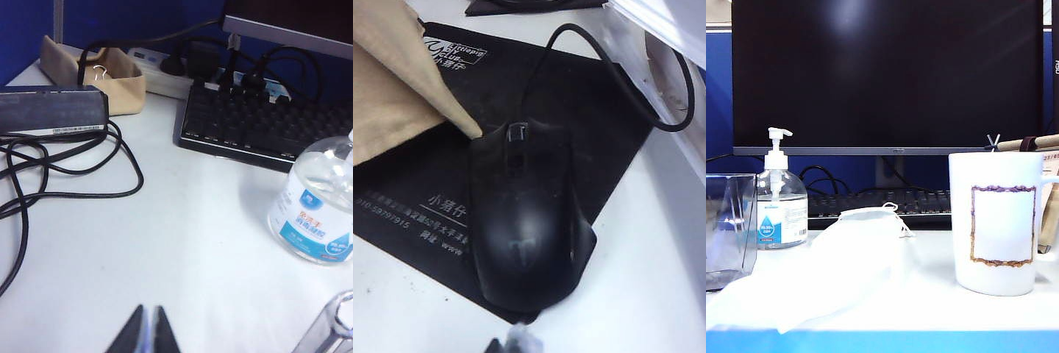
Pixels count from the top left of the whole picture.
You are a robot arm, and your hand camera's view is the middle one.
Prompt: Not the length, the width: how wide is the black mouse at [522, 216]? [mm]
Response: I'd put it at 57 mm.

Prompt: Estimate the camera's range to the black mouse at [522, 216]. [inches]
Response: 7.3 in or so.

